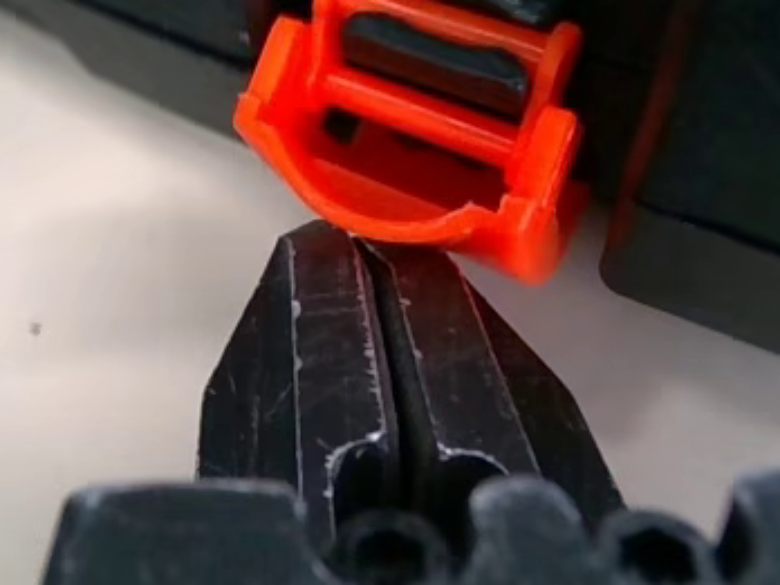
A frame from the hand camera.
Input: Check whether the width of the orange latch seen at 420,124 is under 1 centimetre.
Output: no
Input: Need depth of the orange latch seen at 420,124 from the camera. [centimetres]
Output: 7.9 centimetres
